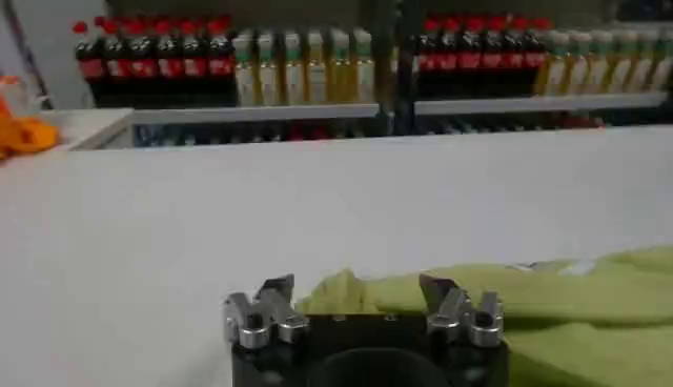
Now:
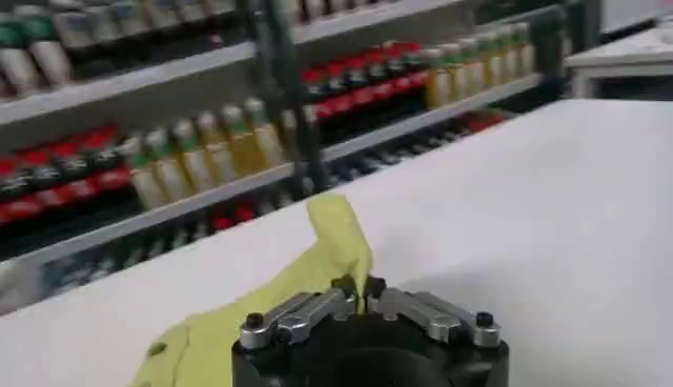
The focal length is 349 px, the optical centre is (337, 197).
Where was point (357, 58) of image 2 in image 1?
[477, 20]
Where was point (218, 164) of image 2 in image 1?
[312, 84]
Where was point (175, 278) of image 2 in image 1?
[278, 163]
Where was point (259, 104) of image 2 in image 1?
[366, 37]
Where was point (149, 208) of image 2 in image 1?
[241, 105]
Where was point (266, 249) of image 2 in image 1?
[362, 165]
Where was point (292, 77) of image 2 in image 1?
[413, 19]
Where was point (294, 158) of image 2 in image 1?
[383, 101]
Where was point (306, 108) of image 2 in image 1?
[412, 56]
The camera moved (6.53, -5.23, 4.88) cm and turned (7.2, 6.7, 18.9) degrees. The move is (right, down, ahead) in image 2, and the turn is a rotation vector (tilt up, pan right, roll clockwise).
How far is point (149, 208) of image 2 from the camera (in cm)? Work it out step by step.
Match in image 1: (241, 105)
Lens distortion: small
Corrected for the turn = (241, 105) rotated by (-7.2, -6.7, -18.9) degrees = (180, 190)
Parallax in x = 180 − 149 = 31 px
Pixels from centre = 180 − 337 = -157 px
Depth = (focal length × move right − pixels from centre × move ahead) / parallax = (349 × 6.53 − (-157) × 4.88) / 31 = (2278.97 − (-766.16)) / 31 = 3045.13 / 31 = 98.2 cm
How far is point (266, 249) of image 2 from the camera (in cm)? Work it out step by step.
Match in image 1: (362, 165)
Lens distortion: small
Corrected for the turn = (362, 165) rotated by (-7.2, -6.7, -18.9) degrees = (317, 209)
Parallax in x = 317 − 266 = 51 px
Pixels from centre = 317 − 337 = -20 px
Depth = (focal length × move right − pixels from centre × move ahead) / parallax = (349 × 6.53 − (-20) × 4.88) / 51 = (2278.97 − (-97.6)) / 51 = 2376.57 / 51 = 46.6 cm
